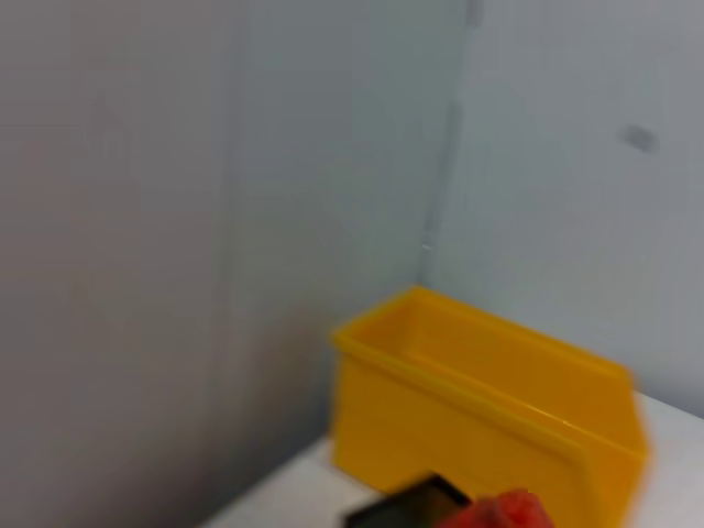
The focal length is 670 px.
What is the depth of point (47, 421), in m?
0.378
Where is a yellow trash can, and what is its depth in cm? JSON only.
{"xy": [484, 417], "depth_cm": 42.9}
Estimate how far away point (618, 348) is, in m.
0.757
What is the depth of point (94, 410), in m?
0.406
